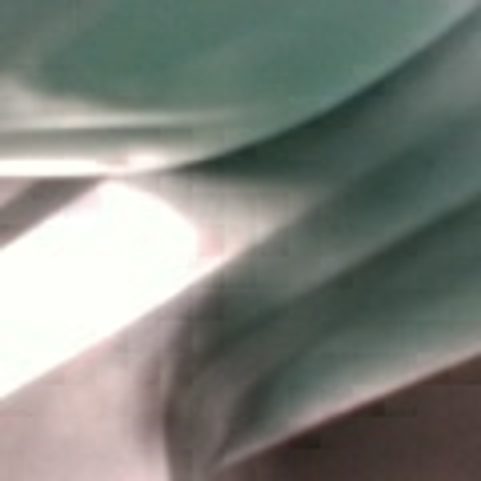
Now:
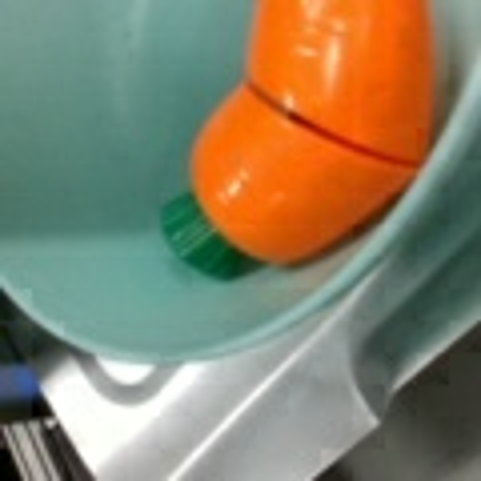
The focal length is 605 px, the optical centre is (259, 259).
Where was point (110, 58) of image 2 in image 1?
out of view
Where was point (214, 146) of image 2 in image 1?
out of view
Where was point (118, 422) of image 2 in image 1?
out of view
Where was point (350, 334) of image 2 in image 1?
[186, 335]
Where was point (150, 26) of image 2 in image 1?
out of view
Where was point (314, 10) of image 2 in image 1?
out of view
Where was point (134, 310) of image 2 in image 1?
out of view
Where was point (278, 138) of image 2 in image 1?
out of view
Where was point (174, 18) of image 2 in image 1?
out of view
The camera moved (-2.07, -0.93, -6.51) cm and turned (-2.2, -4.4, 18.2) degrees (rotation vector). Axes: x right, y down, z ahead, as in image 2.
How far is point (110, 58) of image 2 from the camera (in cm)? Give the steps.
Same point in image 1: out of view, so can't triangulate
Depth ≈ 16.3 cm
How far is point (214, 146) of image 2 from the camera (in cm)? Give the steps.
Same point in image 1: out of view, so can't triangulate
Depth ≈ 11.2 cm
